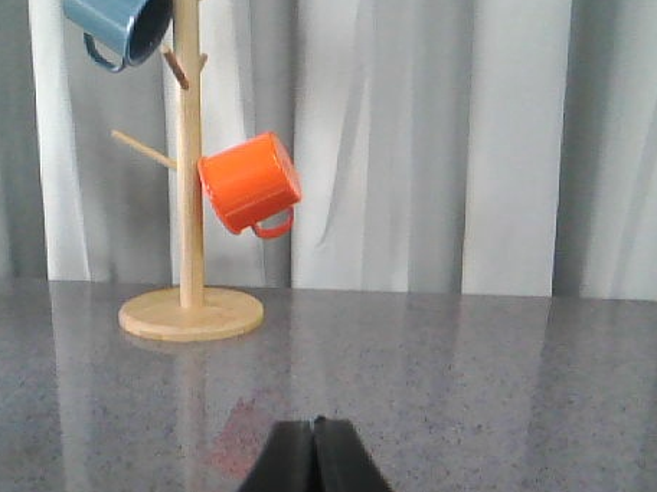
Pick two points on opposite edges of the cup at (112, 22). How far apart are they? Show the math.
Physical span ≈ 7.7 cm
Opposite edges: (74, 22), (169, 22)
Apparent span = 169 - 74 = 95 px
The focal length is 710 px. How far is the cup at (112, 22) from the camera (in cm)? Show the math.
Depth = focal length × physical span / apparent span = 710 × 7.7 / 95 = 57.5 cm
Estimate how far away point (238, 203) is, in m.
0.600
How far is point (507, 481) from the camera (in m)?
0.399
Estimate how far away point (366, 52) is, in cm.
68.8
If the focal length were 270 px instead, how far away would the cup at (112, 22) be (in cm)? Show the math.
Depth = focal length × physical span / apparent span = 270 × 7.7 / 95 = 21.9 cm
